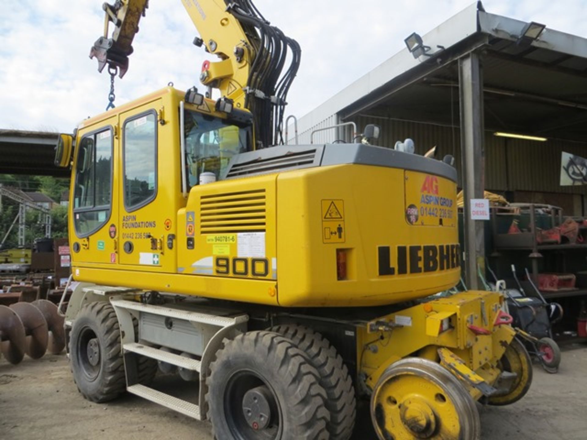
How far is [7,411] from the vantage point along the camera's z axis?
16.0 ft

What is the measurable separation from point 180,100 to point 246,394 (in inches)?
101

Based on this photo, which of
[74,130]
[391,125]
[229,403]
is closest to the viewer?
[229,403]

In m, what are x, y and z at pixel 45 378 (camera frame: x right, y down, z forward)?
(-3.26, 2.08, 6.09)

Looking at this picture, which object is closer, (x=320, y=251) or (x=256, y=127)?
(x=320, y=251)

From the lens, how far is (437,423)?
2.87m

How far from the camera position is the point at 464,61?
8.06 meters

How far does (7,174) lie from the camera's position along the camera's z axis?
14781 mm

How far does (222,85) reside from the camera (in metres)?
5.48

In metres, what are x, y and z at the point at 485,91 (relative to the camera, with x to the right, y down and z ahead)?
(4.65, -3.12, 11.19)

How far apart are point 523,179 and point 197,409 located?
48.9ft

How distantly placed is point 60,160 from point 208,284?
111 inches

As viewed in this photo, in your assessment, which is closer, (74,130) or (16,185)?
(74,130)

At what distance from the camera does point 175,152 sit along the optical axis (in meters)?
4.03

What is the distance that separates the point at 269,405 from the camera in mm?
3352

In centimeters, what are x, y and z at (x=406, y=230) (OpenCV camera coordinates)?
(85, 8, 347)

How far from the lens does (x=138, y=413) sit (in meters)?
4.76

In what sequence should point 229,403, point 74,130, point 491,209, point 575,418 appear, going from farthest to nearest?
point 491,209
point 74,130
point 575,418
point 229,403

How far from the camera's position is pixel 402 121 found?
1318 cm

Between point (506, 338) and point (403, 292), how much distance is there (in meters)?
1.38

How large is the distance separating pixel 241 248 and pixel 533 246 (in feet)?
17.6

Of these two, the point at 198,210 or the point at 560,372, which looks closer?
the point at 198,210

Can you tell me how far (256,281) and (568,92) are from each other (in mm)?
11495
